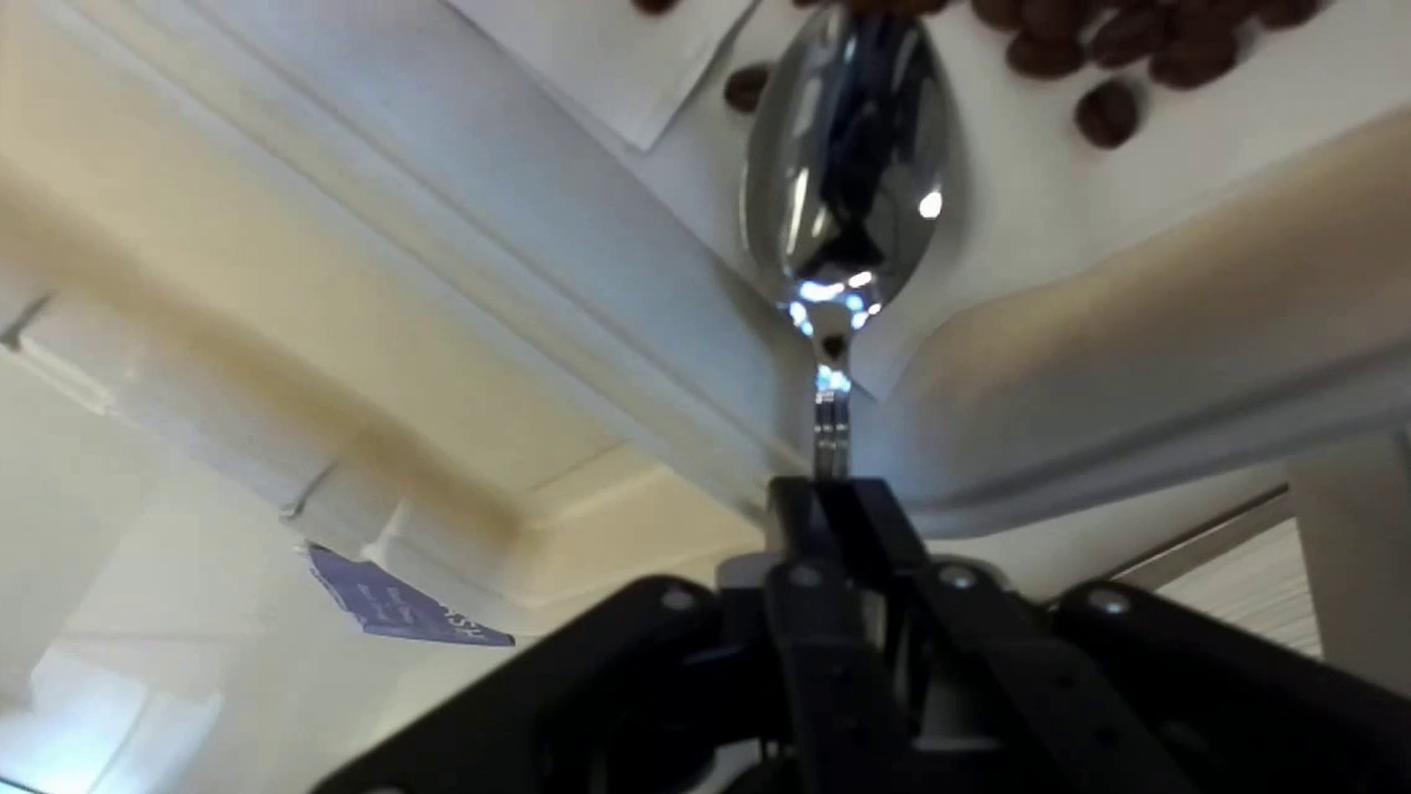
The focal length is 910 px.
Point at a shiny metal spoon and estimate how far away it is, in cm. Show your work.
Pixel: (844, 202)
Opposite edges: (742, 227), (922, 255)
Apparent size = √((922 − 742)² + (255 − 227)²) = 182 px
Physical size ≈ 3.4 cm
Depth = focal length × physical size ÷ apparent size = 910 × 3.4 ÷ 182 = 17.0 cm
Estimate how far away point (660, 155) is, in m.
0.18
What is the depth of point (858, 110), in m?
0.15
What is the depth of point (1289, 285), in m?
0.15
